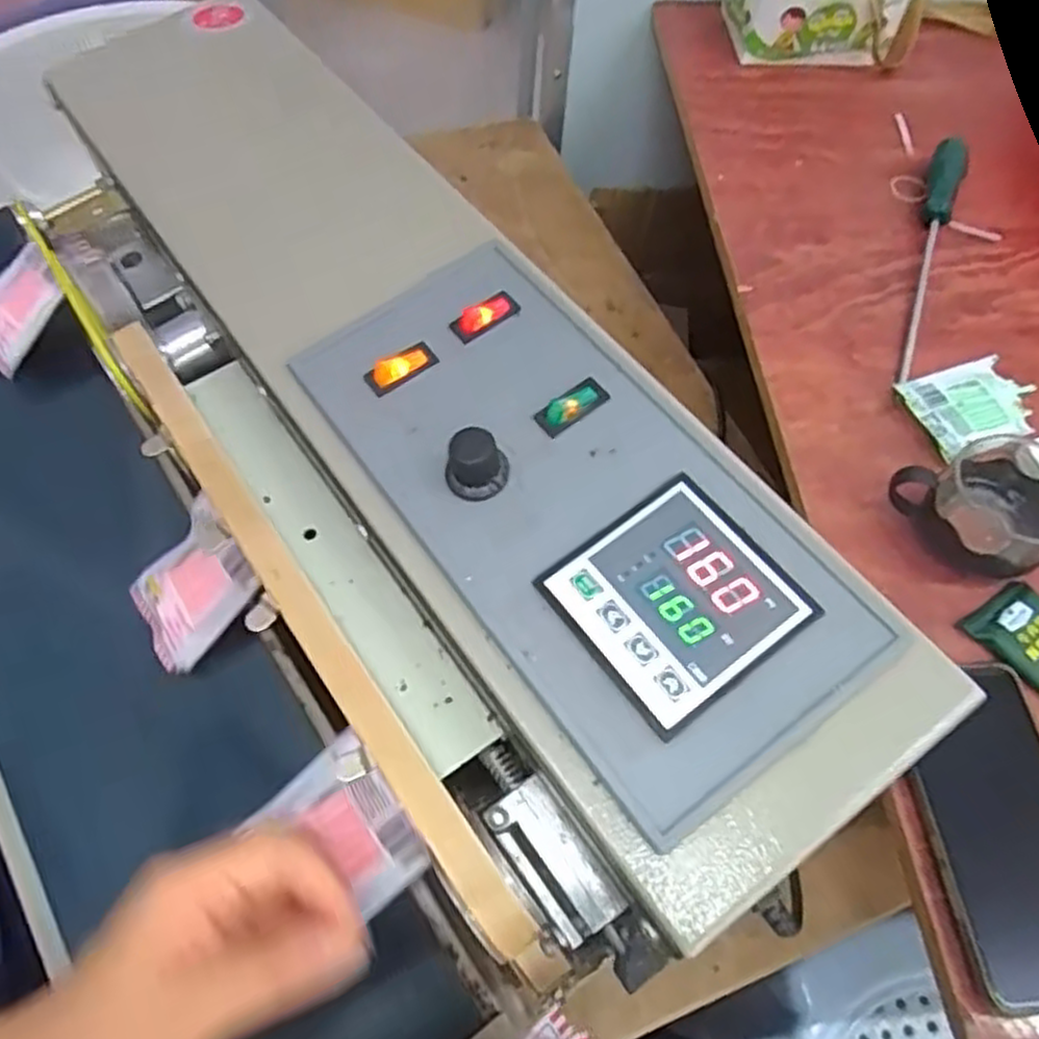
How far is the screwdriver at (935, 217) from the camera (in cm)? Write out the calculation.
Opposite edges: (965, 142), (896, 383)
Actual span across the line of sight: about 19.5 cm
Apparent span = sqrt((965 - 896)^2 + (383 - 142)^2) = 251 px
Focal length: about 780 px
Depth = focal length * actual span / apparent span = 780 * 19.5 / 251 = 60.6 cm
